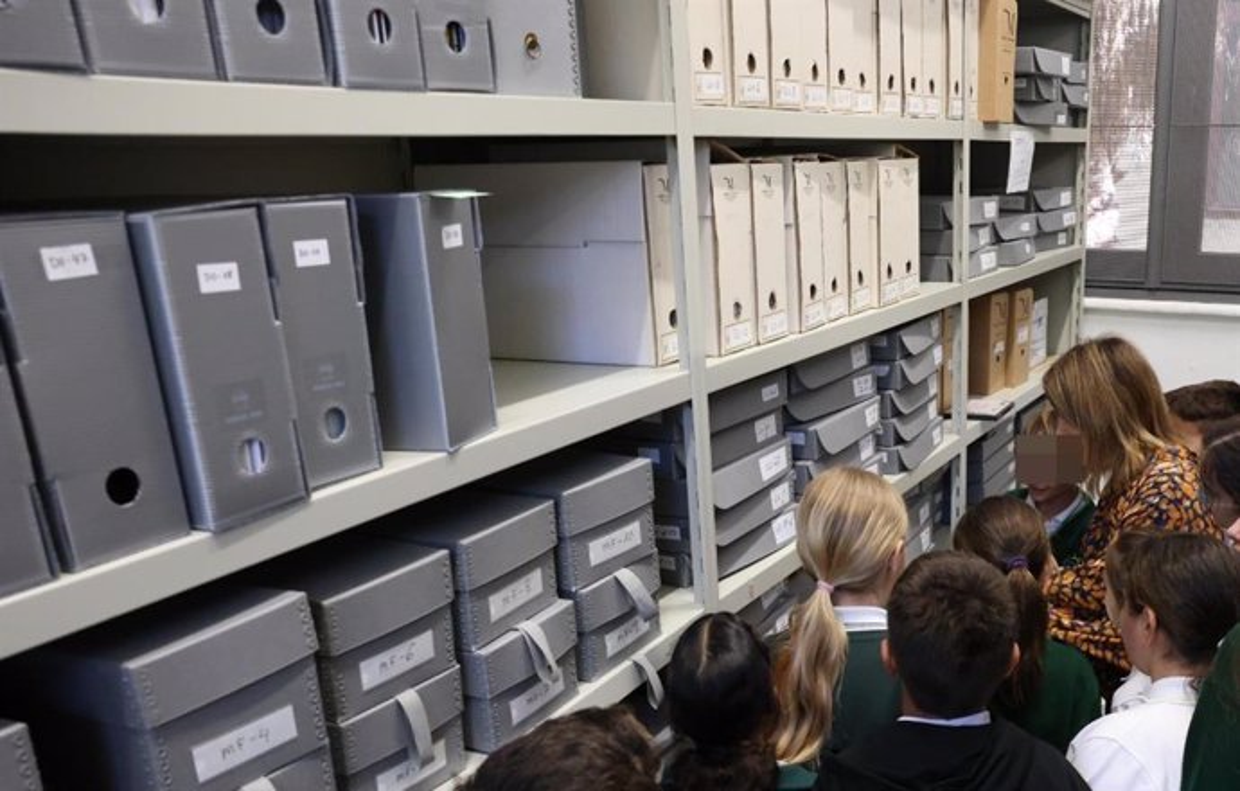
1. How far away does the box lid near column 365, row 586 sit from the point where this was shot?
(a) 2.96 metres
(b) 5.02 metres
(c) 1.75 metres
c
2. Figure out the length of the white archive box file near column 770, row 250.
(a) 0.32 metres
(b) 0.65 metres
a
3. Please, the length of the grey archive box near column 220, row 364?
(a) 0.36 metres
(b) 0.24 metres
a
